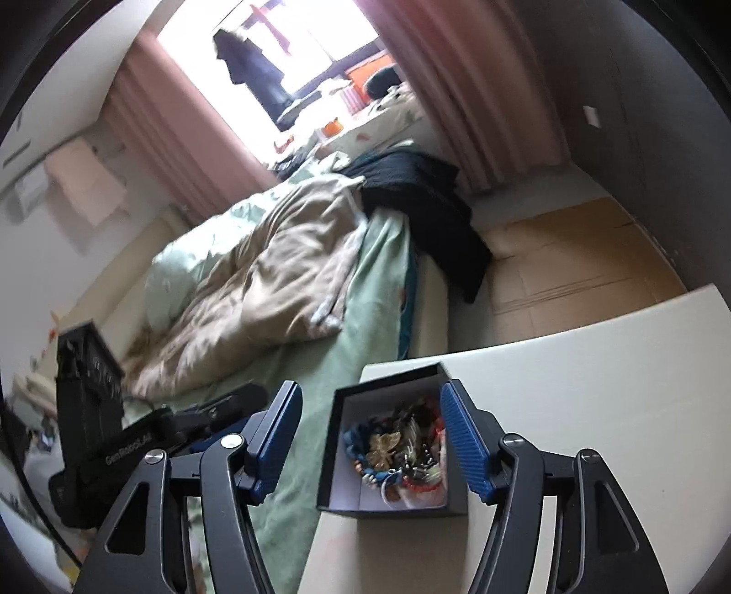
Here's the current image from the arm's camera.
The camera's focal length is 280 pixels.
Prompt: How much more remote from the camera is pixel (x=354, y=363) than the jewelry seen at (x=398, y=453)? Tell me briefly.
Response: Around 16.4 centimeters, I think.

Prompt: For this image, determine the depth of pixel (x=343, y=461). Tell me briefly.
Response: 22.0 centimeters or so.

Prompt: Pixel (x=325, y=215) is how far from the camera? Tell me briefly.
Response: Somewhere near 65.0 centimeters.

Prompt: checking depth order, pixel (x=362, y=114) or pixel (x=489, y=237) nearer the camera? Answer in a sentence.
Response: Pixel (x=489, y=237) is closest.

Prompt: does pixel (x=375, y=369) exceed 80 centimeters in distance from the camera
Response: nope

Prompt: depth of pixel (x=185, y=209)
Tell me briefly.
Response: Depth: 180.0 centimeters.

